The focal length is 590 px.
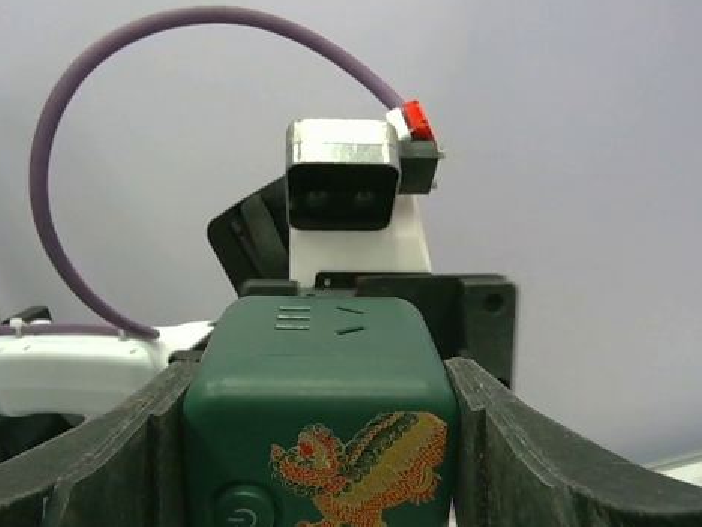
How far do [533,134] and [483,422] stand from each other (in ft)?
2.02

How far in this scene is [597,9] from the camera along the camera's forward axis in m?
0.64

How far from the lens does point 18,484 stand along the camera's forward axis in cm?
7.3

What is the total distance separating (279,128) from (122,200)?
19.8 centimetres

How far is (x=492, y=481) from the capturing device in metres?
0.10

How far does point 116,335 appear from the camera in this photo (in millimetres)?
397

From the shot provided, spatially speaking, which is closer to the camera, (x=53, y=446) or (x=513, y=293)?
(x=53, y=446)

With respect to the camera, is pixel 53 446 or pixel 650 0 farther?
pixel 650 0

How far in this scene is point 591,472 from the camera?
2.99 inches

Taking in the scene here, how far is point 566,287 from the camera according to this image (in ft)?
2.33

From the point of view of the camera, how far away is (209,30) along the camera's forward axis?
63.6 cm

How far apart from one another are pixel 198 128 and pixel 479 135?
31.2 cm

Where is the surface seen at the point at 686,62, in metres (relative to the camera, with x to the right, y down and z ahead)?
(0.370, -0.221, 0.657)

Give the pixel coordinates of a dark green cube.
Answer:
[317,446]

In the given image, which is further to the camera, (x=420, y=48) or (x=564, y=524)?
(x=420, y=48)

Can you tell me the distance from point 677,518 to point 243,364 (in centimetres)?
9.0

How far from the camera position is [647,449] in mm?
765

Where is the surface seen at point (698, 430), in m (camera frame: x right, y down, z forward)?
(0.459, 0.220, 0.761)
